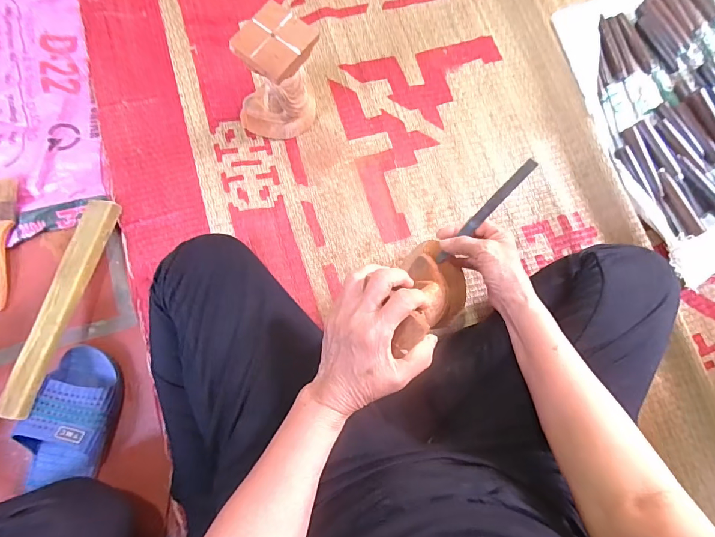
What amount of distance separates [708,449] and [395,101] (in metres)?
0.668

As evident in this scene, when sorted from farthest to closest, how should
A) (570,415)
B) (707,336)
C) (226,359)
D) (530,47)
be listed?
(530,47) → (707,336) → (226,359) → (570,415)

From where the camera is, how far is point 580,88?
1.906 ft

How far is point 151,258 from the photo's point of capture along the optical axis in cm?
55.6

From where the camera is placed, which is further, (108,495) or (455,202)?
(455,202)

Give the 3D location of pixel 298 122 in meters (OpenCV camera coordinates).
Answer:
(-0.086, -0.219, 0.587)

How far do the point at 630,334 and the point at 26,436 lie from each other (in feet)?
2.289

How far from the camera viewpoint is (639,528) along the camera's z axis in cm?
26.8

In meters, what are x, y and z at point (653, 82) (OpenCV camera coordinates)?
(0.479, -0.300, 0.598)

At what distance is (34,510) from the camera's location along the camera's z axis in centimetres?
39.7

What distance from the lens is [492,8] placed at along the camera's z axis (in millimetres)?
632

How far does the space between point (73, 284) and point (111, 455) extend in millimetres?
224

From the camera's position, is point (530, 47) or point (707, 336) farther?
point (530, 47)

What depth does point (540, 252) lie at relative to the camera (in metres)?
0.569

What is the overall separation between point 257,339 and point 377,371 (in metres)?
0.140

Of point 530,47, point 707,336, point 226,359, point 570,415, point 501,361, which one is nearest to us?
point 570,415

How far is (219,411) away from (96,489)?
0.171m

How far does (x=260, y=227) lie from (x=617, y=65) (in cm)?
61.7

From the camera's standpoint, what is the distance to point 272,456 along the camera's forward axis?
0.344 metres

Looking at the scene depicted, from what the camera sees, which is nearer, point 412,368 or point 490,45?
point 412,368

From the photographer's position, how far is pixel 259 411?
0.386 m

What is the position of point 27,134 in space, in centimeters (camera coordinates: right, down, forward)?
(-46.6, -19.0, 57.9)

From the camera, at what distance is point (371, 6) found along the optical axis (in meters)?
0.637
